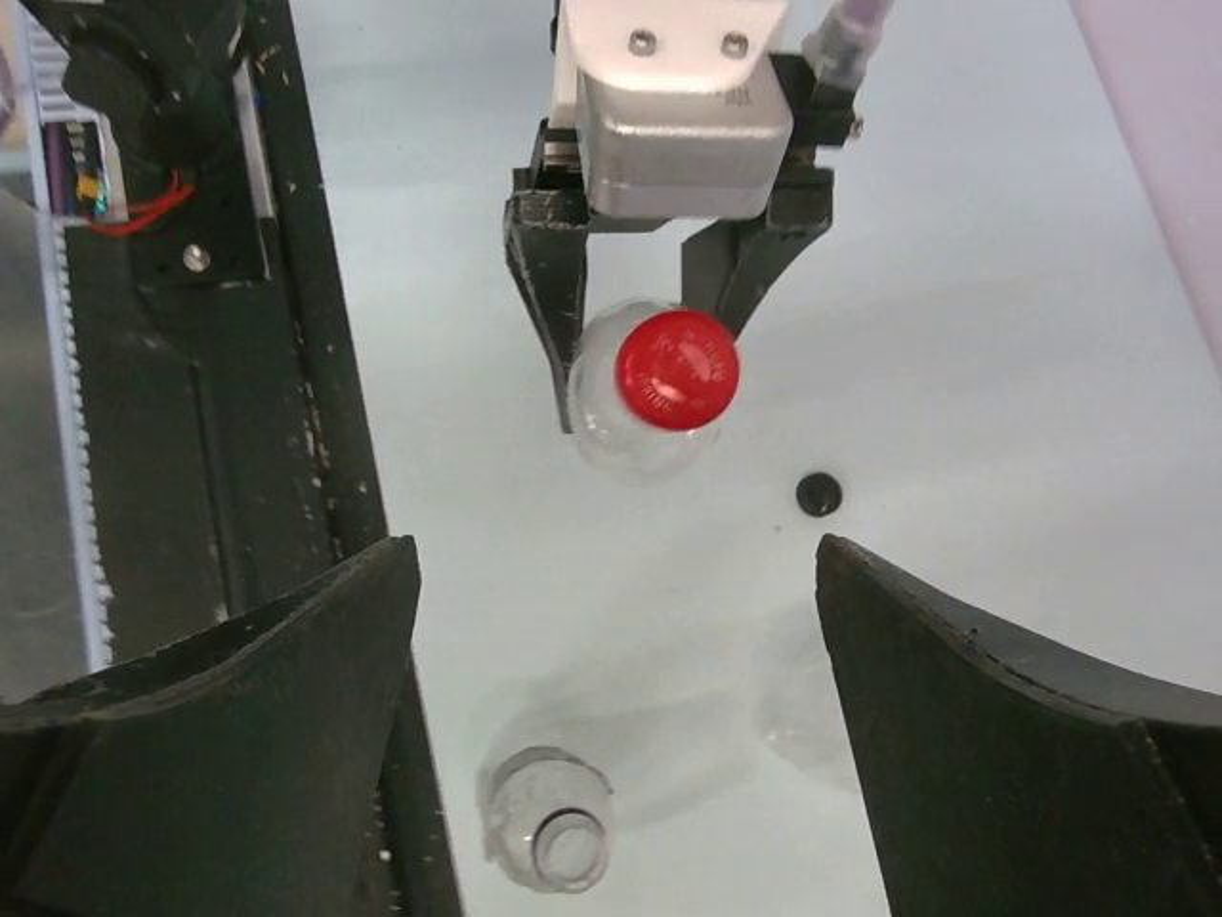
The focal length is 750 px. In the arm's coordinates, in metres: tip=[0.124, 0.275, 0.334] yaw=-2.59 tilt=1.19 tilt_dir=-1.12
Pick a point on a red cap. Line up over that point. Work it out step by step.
Red cap: pixel (676, 367)
Where the gripper would land: (493, 639)
Error right in the picture: about 0.020 m
Error up in the picture: about 0.048 m
Picture right, in the arm's axes = (cos(yaw), sin(yaw)) = (cos(-2.59), sin(-2.59)) = (-0.852, -0.524)
Picture up, in the arm's axes = (-sin(yaw), cos(yaw)) = (0.524, -0.852)
Move = error right * picture right + error up * picture up = 0.020 * (-0.852, -0.524) + 0.048 * (0.524, -0.852) = (0.008, -0.051) m
Goal = tip + move = (0.124, 0.275) + (0.008, -0.051) = (0.132, 0.224) m
Distance to move = sqrt(0.008^2 + (-0.051)^2) = 0.052 m
Lined up before moving (within 0.02 m)? 0.052 >= 0.02, so no
